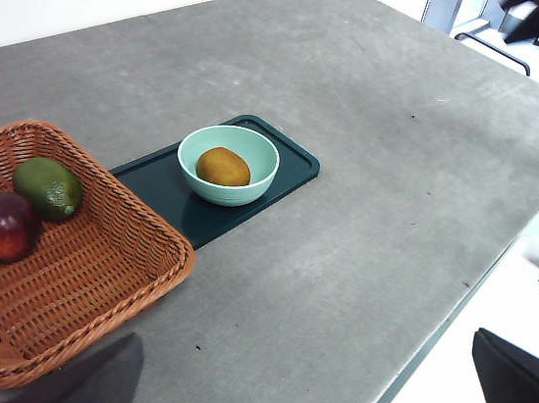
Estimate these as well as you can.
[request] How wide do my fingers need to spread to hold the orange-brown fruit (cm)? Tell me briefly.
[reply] 6.4 cm or so.
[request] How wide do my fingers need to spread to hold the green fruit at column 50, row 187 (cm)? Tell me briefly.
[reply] 7.2 cm or so.
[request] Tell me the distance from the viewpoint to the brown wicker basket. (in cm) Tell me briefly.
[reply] Depth: 46.0 cm.
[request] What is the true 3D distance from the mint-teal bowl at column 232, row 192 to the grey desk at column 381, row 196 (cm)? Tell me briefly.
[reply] Roughly 21.6 cm in a straight line.
